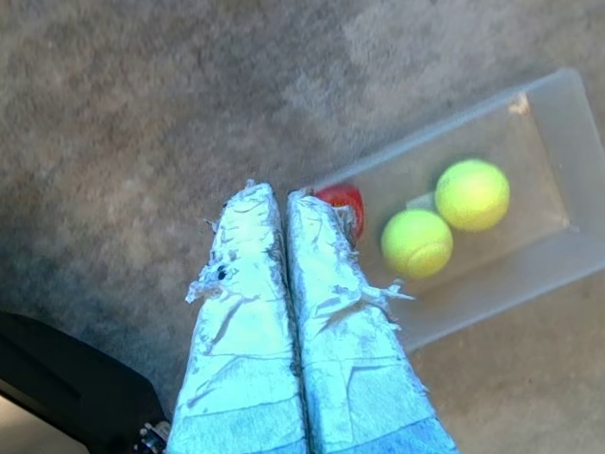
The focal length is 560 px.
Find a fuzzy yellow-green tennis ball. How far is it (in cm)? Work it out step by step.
Pixel: (474, 186)
Edge pixels: (434, 195), (509, 195)
Apparent span = 509 - 434 = 75 px
True span ≈ 6.4 cm
Depth = focal length * true span / apparent span = 560 * 6.4 / 75 = 47.8 cm
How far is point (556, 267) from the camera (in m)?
0.53
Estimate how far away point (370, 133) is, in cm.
54.0
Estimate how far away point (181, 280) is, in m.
0.59
